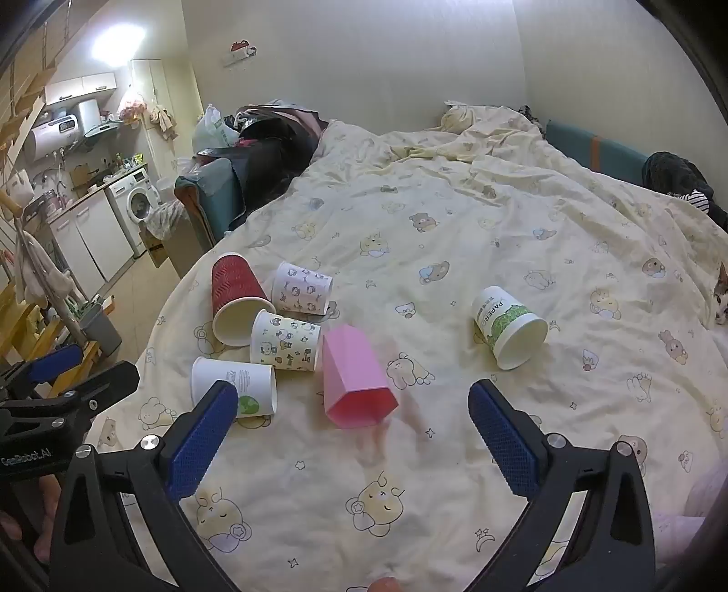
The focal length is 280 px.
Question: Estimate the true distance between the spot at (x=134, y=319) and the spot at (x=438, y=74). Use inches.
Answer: 92.7

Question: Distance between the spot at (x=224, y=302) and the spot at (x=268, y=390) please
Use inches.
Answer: 5.2

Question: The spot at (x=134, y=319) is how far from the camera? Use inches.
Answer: 53.8

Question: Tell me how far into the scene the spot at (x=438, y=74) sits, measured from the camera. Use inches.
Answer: 45.7

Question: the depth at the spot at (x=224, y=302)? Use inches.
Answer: 12.5

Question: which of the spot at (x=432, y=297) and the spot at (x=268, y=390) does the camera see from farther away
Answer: spot at (x=432, y=297)

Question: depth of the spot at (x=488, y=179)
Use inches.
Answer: 28.3

